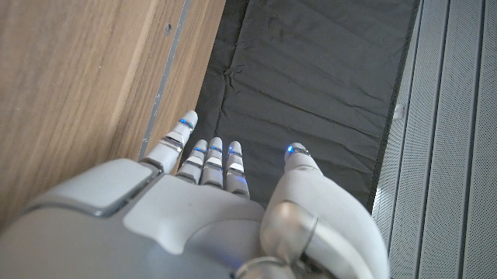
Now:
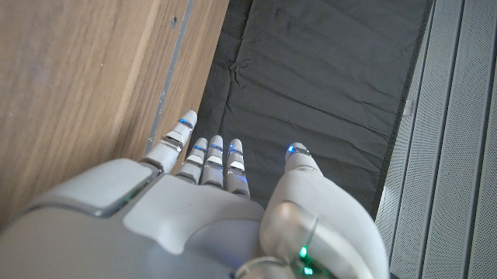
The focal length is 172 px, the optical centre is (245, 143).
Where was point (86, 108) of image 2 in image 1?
[85, 106]
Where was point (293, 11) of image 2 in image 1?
[285, 19]
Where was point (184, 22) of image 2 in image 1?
[178, 29]
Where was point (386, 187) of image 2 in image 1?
[379, 189]
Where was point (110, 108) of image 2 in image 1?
[107, 108]
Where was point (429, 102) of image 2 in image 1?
[419, 106]
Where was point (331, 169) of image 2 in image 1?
[325, 170]
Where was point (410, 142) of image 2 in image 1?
[402, 145]
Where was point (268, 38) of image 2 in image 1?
[261, 45]
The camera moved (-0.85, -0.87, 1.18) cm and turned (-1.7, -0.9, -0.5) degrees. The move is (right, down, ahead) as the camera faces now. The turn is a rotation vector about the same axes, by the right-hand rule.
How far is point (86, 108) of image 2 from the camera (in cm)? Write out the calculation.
Same point in image 1: (85, 106)
Lens distortion: small
Without the rotation = (85, 106) rotated by (1.7, 0.9, 0.5) degrees = (89, 100)
Shift in y = 100 - 108 = -8 px, too small to triangulate
Depth ≈ 12.7 cm
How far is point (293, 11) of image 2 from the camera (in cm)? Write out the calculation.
Same point in image 1: (285, 19)
Lens distortion: small, but non-square pixels can throw off triangulation
Depth ≈ 68.7 cm
